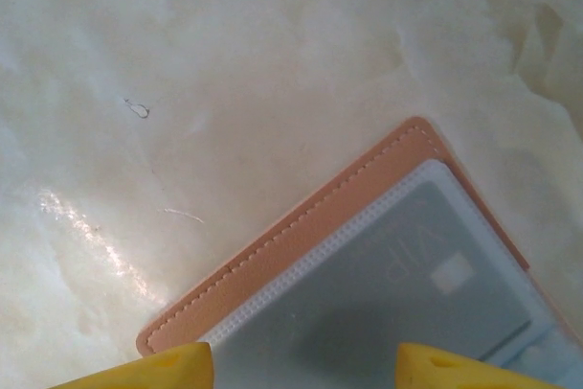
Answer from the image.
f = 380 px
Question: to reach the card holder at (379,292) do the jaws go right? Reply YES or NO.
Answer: YES.

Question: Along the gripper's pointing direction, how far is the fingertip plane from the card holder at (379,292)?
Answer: The along-axis distance from the fingertips to the card holder at (379,292) works out to 0.017 meters.

